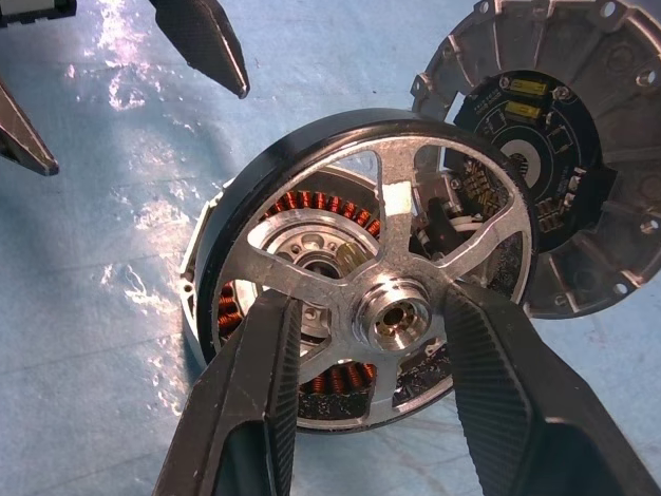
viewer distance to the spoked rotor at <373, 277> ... 8.8 cm
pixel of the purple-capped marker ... Not in this picture
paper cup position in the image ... Paper cup not found
